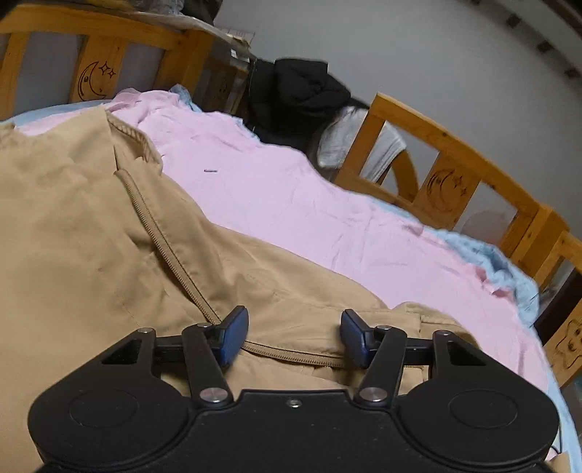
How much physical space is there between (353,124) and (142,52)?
71.7 cm

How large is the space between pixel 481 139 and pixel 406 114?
1759 mm

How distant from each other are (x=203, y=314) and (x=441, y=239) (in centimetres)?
51.2

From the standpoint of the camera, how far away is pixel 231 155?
16.47 inches

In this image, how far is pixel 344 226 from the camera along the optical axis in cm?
38.7

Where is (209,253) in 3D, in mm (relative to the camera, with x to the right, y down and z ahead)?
(-47, 0, 145)

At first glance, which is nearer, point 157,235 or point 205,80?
point 157,235

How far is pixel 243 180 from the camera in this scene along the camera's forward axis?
364 millimetres

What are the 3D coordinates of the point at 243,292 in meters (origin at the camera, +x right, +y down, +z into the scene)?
(-0.028, 0.023, 0.151)

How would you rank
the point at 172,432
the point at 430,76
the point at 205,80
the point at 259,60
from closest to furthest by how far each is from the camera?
1. the point at 172,432
2. the point at 205,80
3. the point at 259,60
4. the point at 430,76

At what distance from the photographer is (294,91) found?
759mm

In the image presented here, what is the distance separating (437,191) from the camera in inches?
21.37

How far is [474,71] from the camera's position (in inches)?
56.47

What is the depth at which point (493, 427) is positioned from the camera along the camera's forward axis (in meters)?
0.037

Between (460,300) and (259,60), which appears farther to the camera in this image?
(259,60)

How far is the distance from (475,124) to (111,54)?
226.0 cm

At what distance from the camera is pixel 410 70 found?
162.3 centimetres

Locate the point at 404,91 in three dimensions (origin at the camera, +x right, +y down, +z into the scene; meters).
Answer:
(0.848, -1.240, 1.707)

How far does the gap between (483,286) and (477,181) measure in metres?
0.242

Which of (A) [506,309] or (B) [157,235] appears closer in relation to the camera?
(B) [157,235]

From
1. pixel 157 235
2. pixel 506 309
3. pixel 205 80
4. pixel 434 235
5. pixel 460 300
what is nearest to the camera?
pixel 157 235

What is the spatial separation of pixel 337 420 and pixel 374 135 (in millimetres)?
603

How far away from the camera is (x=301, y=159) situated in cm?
51.1
